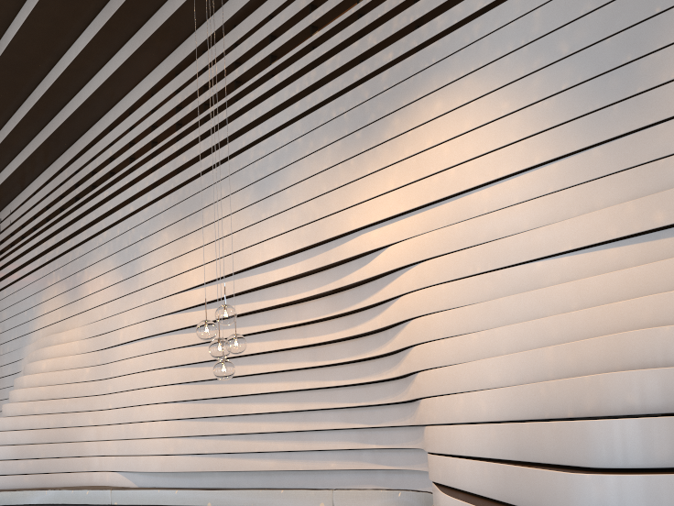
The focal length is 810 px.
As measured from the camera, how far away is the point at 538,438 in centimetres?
333

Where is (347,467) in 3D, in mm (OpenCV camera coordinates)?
(95, 1866, 6908)

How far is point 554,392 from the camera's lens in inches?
141

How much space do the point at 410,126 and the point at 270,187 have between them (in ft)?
5.56

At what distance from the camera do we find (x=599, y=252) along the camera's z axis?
4.31 m

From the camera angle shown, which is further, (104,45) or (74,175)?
(74,175)

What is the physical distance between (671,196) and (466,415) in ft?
5.13

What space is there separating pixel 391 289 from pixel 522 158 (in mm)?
1389

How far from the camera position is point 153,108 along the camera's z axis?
29.8 feet

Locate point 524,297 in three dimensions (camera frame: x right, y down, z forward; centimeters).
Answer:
(105, 25, 457)

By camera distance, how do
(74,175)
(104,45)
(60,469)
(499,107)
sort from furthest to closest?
(74,175), (60,469), (104,45), (499,107)

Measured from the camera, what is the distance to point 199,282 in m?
7.74

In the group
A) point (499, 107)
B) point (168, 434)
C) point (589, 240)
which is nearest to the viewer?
point (589, 240)

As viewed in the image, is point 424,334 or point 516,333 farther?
point 424,334

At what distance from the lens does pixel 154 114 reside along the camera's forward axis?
9.01 meters

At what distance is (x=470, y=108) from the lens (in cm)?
518

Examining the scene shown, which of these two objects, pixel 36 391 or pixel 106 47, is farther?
pixel 36 391

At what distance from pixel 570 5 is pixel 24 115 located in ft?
25.6

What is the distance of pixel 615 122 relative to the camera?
436cm

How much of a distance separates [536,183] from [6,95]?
777 cm

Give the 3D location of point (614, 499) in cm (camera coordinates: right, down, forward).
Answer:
(91, 80, 260)

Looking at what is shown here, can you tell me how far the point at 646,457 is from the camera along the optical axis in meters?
2.69

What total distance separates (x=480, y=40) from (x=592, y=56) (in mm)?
851
